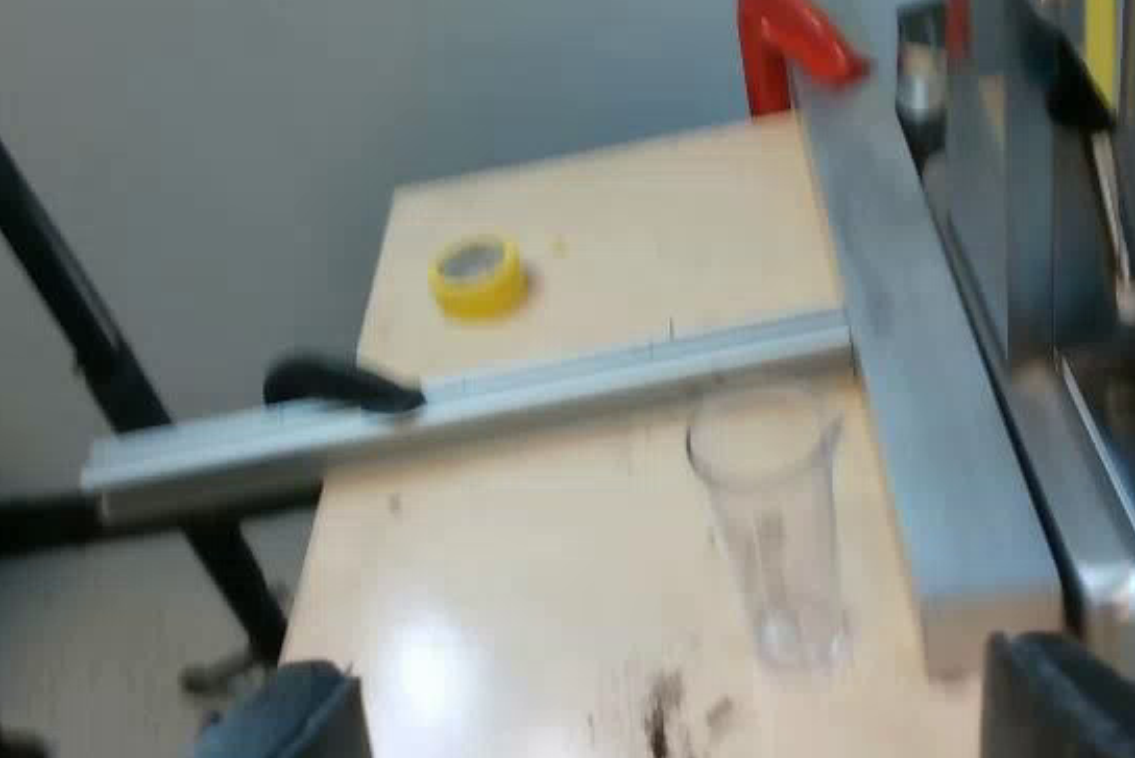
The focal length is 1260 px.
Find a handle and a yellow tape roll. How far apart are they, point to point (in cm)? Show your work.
Handle: pixel (783, 24), depth ~ 76.1 cm
Yellow tape roll: pixel (476, 278), depth ~ 72.2 cm
Difference in the image plane ~ 23.8 cm
Depth difference = 76.1 - 72.2 = 3.9 cm
Total distance = sqrt(difference in the image plane**2 + depth difference**2) = sqrt(23.8**2 + 3.9**2) = 24.1 cm
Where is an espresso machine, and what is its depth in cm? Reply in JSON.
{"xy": [1113, 180], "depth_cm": 47.3}
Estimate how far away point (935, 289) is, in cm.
58.8
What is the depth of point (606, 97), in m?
0.962
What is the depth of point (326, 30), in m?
0.942
